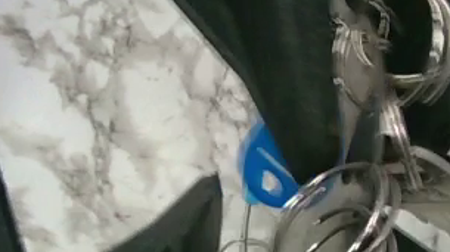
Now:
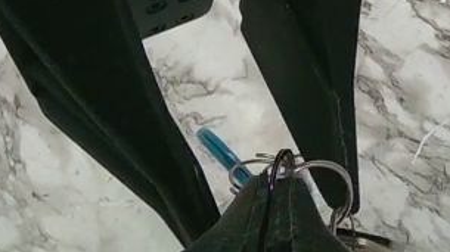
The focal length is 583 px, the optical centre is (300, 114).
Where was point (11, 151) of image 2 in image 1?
[100, 171]
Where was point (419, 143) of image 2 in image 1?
out of view
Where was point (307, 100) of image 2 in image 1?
moved
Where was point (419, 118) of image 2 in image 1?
out of view
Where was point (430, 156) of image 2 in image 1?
out of view
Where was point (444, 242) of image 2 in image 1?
out of view
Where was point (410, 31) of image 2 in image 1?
out of view
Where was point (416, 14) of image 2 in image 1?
out of view
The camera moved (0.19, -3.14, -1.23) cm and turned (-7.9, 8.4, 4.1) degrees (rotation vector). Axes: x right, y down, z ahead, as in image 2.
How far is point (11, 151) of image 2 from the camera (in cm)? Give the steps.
Same point in image 1: (100, 171)
Lens distortion: small
With the camera's turn undone = (100, 171) rotated by (7.9, -8.4, -4.1) degrees = (2, 110)
Shift in y = 110 - 151 = -41 px
Pixels from centre = 110 - 114 = -4 px
Depth = (focal length × move down - pixels from centre × move ahead) / shift = (583 × (-3.14) - (-4) × (-1.23)) / (-41) = (-1830.62 - 4.92) / (-41) = -1835.54 / (-41) = 44.8 cm
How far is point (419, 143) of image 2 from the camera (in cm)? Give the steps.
Same point in image 1: out of view, so can't triangulate
Depth by eye ≈ 39.1 cm
